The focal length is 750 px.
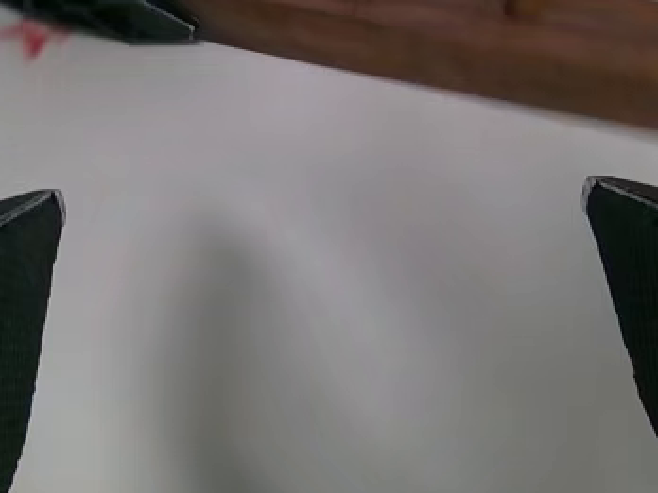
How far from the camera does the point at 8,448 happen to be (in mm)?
80

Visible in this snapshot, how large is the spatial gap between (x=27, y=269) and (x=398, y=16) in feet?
0.35

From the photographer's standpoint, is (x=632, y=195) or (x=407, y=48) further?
(x=407, y=48)

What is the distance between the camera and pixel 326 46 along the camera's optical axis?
0.17m

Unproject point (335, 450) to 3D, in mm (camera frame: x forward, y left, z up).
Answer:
(132, -1, -34)

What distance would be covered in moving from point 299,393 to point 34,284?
0.196ft

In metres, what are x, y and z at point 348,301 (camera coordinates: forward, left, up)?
(0.145, -0.004, -0.010)

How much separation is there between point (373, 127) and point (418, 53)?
0.02 m

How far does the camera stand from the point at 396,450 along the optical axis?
0.13 m

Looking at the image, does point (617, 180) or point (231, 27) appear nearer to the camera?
point (617, 180)

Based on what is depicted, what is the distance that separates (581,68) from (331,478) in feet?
0.32

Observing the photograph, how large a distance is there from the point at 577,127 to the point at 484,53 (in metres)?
0.03

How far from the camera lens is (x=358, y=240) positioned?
151mm

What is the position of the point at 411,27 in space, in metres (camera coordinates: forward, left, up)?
(0.162, -0.018, 0.048)

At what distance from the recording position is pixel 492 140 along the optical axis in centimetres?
16.3

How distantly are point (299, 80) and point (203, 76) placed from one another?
2.3 cm

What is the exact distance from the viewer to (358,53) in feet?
0.56

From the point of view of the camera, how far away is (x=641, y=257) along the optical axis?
0.09 metres

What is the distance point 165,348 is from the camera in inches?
5.48

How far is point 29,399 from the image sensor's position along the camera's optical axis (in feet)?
0.29
